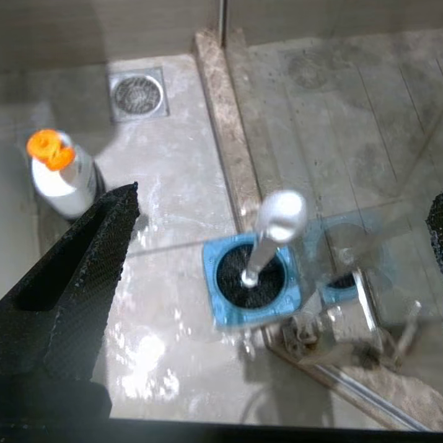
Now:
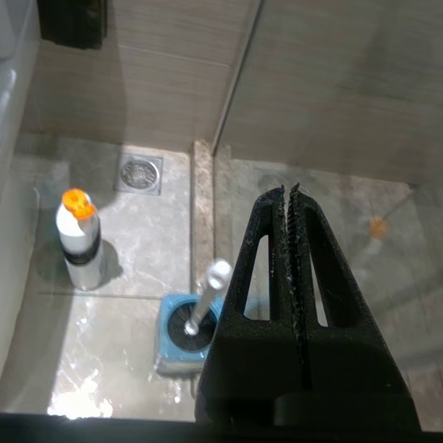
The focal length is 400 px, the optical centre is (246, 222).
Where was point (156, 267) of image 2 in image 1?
[188, 205]
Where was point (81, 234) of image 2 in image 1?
[71, 189]
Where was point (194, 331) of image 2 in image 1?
[254, 281]
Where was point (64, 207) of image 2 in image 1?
[35, 158]
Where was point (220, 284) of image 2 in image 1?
[289, 232]
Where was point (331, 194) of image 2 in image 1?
[383, 62]
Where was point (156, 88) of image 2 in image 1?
out of view
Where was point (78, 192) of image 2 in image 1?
[47, 135]
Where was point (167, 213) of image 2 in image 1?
[184, 136]
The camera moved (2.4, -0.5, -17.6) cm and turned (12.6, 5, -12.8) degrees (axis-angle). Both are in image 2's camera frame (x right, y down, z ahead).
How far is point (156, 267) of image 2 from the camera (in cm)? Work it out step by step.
Same point in image 1: (188, 205)
Lens distortion: small
Without the rotation = (188, 205) rotated by (-12.6, -5, 12.8) degrees = (146, 277)
Parallax in x = 146 − 156 = -10 px
Pixels from centre = 146 − 246 = -100 px
Depth = (focal length × move right − pixels from centre × move ahead) / parallax = (400 × 2.4 − (-100) × (-17.6)) / (-10) = (960 − 1760) / (-10) = -800 / (-10) = 80.0 cm
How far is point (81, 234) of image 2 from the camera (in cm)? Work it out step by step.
Same point in image 1: (71, 189)
Lens distortion: small
Without the rotation = (71, 189) rotated by (-12.6, -5, 12.8) degrees = (31, 234)
Parallax in x = 31 − 81 = -50 px
Pixels from centre = 31 − 246 = -215 px
Depth = (focal length × move right − pixels from centre × move ahead) / parallax = (400 × 2.4 − (-215) × (-17.6)) / (-50) = (960 − 3784) / (-50) = -2824 / (-50) = 56.5 cm
